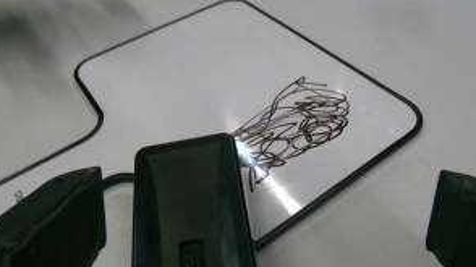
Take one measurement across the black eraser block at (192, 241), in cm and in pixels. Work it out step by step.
Physical span ≈ 4.9 cm
Edge pixels: (133, 241), (251, 241)
Span in pixels = 251 − 133 = 118 px
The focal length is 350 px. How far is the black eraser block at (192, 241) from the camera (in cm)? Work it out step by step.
Distance = focal length × physical span ÷ span in pixels = 350 × 4.9 ÷ 118 = 14.5 cm
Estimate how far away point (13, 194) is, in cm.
20.3
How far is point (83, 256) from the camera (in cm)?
7.7
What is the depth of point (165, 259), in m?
0.139
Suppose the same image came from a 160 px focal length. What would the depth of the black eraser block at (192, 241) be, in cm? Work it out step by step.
Distance = focal length × physical span ÷ span in pixels = 160 × 4.9 ÷ 118 = 6.6 cm
